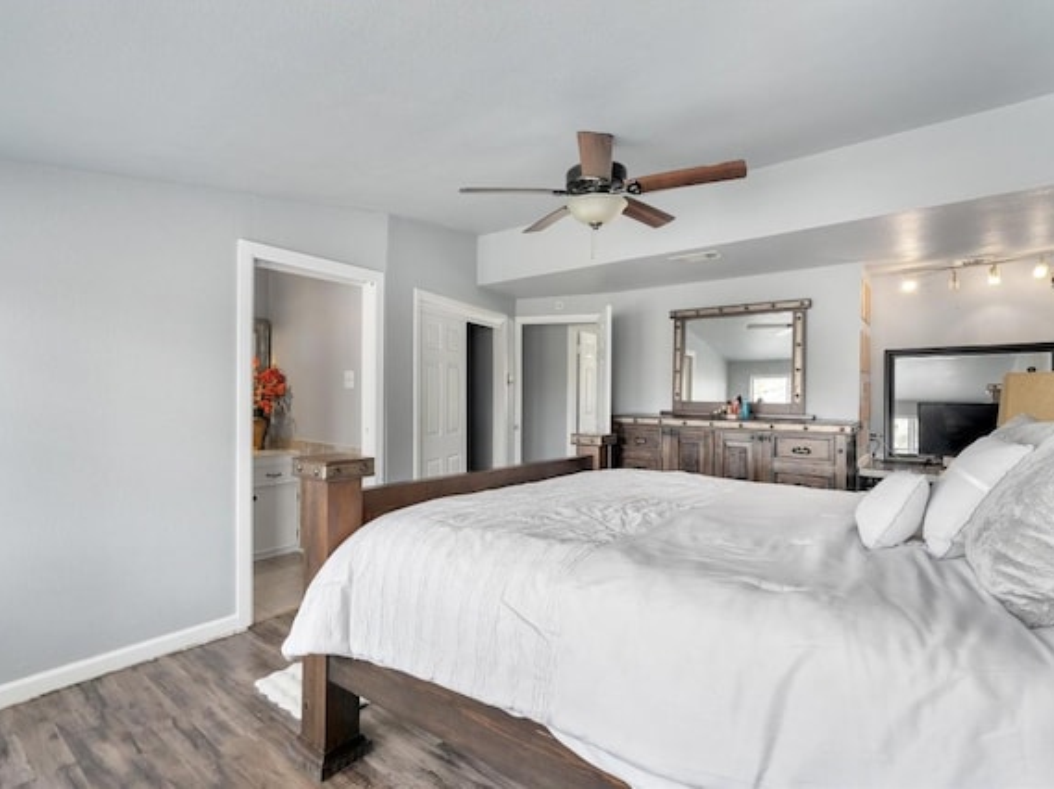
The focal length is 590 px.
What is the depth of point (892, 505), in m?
1.660
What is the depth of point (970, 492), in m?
1.575
